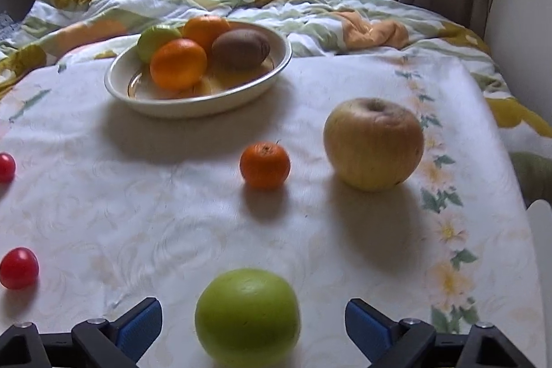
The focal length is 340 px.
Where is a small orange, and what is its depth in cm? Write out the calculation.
Pixel: (265, 164)
Edges: (239, 165), (290, 165)
Size in the image = 290 − 239 = 51 px
Physical size ≈ 3.4 cm
Distance = focal length × physical size / size in the image = 340 × 3.4 / 51 = 22.7 cm
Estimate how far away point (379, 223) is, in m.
0.217
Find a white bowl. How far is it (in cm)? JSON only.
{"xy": [117, 79], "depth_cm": 31.2}
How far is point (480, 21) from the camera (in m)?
0.904
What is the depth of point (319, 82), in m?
0.319
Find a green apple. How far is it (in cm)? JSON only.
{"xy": [247, 311], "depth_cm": 14.3}
